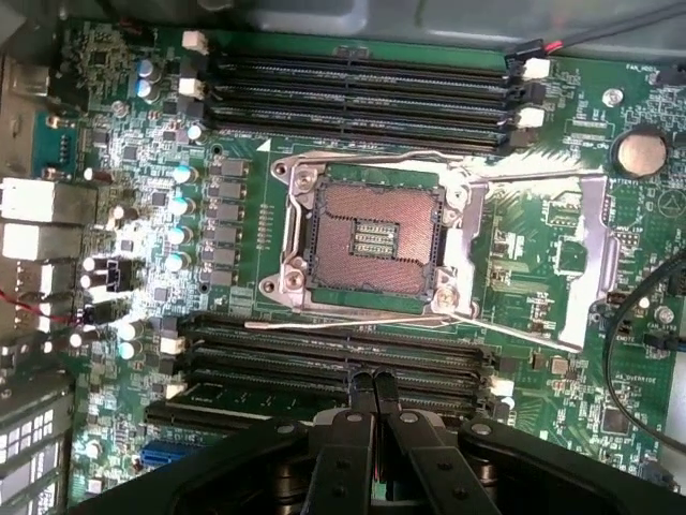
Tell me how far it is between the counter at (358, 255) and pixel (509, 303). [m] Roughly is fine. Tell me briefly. I can't tell, because I don't see any counter.
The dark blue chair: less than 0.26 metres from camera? There isn't a dark blue chair in this view.
